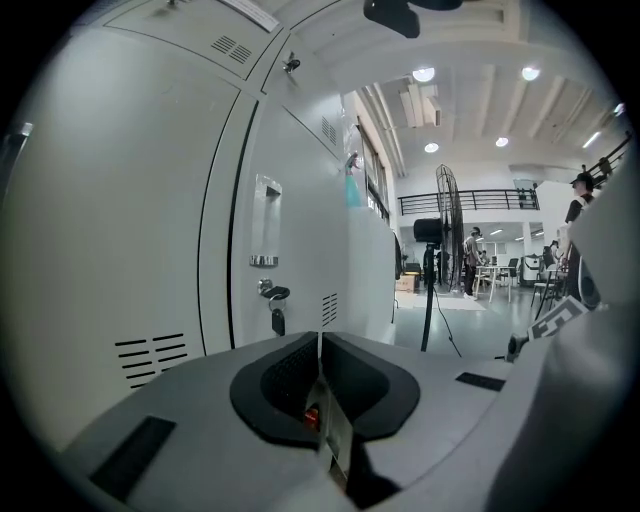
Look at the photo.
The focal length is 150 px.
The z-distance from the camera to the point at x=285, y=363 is 7.0 cm.
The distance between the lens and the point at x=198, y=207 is 12.2 cm.
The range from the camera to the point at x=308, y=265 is 24.8 cm.
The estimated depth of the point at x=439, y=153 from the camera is 378.4 cm.
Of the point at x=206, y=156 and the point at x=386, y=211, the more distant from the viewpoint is the point at x=386, y=211.
